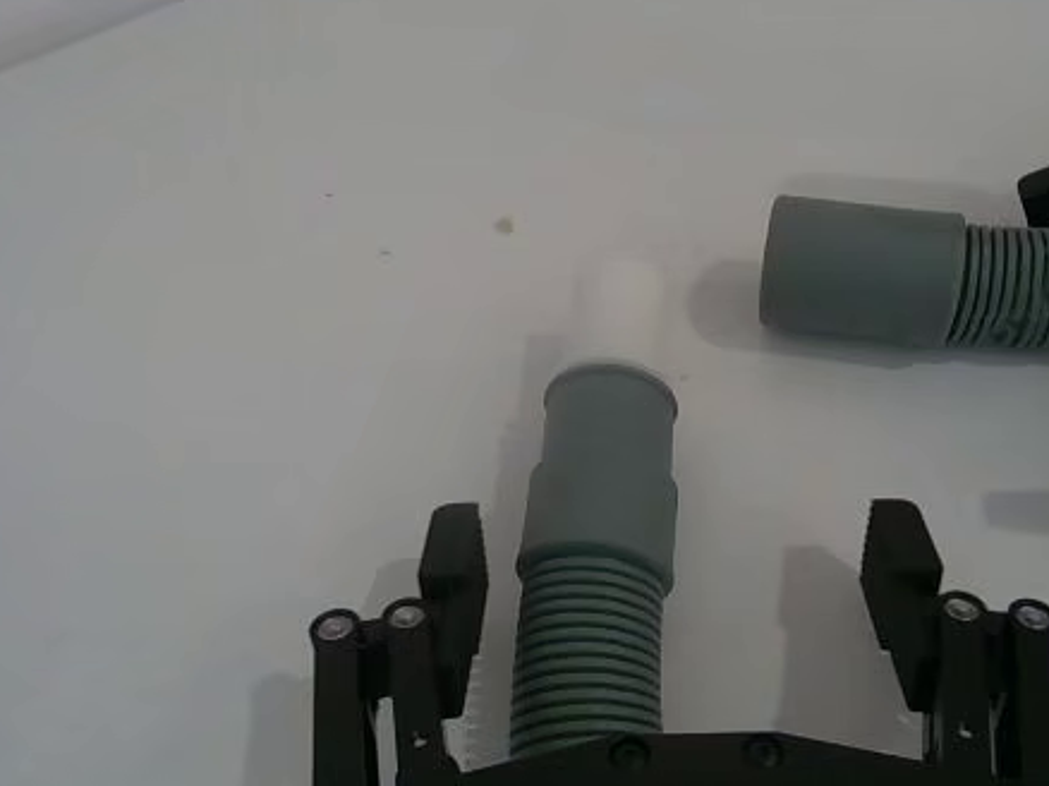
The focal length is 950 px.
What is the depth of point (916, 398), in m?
0.190
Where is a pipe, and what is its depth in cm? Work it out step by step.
Location: (587, 653)
Endpoints: (518, 556), (671, 567)
Size in the image = √((671 - 518)² + (567 - 556)²) = 153 px
Real size ≈ 2.4 cm
Distance from the camera = focal length × real size / size in the image = 950 × 2.4 / 153 = 14.9 cm
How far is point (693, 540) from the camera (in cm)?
16.9
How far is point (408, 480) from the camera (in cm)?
18.1
